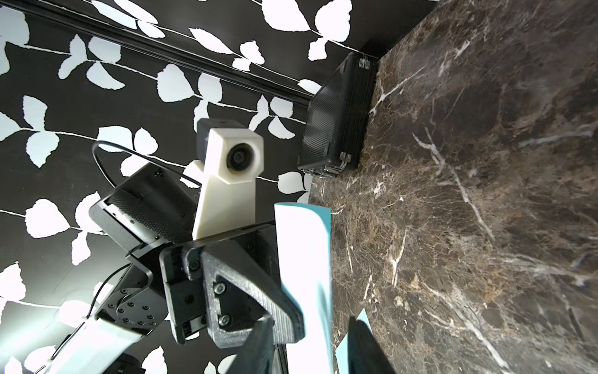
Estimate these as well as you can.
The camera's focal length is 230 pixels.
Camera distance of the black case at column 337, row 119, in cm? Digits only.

45.0

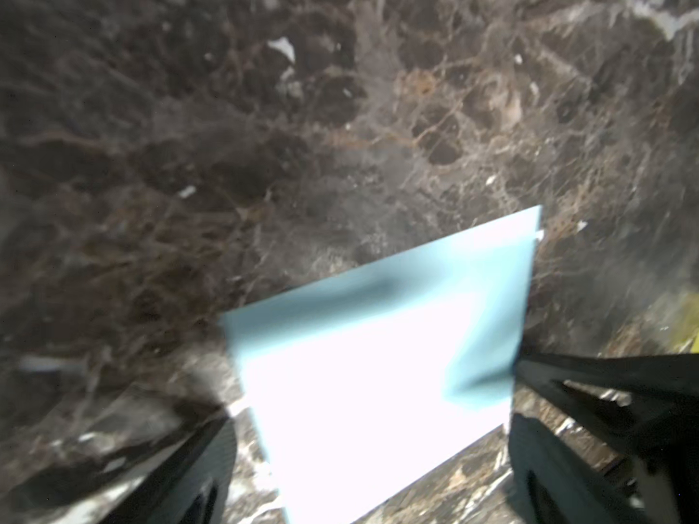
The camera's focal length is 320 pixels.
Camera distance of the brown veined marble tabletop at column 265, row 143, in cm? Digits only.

7.5

